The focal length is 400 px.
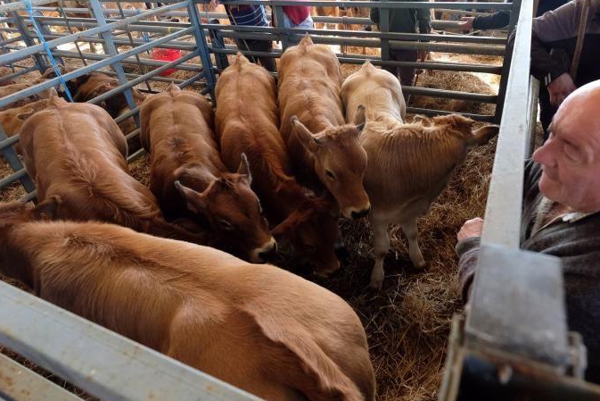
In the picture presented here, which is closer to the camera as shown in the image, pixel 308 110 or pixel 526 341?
pixel 526 341

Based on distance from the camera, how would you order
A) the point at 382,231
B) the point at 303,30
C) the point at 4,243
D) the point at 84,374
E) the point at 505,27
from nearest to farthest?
the point at 84,374 < the point at 4,243 < the point at 382,231 < the point at 505,27 < the point at 303,30

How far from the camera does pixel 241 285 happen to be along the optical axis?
1.99 metres

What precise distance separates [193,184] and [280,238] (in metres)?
0.87

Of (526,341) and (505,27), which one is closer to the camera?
(526,341)

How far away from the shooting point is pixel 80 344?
0.81 meters

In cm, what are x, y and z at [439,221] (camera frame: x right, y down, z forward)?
(144, 21, 395)

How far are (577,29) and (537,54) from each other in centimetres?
37

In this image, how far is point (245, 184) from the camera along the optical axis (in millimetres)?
2974

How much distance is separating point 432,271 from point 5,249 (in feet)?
10.4

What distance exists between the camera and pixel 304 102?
13.5 ft

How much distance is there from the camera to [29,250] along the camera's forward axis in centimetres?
262

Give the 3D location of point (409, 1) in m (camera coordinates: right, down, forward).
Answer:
(1.48, -2.67, 4.97)

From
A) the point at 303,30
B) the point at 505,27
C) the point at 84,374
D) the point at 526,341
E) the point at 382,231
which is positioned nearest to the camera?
the point at 526,341

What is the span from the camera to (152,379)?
73 cm

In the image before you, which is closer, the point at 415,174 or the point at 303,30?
the point at 415,174

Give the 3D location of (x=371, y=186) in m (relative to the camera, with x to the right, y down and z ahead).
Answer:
(0.63, -0.13, 3.37)

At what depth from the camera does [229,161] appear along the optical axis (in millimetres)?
3845

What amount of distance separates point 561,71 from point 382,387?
2722 millimetres

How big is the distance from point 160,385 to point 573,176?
1.39 metres

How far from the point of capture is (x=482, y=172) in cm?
433

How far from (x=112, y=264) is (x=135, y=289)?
0.84ft

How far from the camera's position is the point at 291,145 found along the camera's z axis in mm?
3922
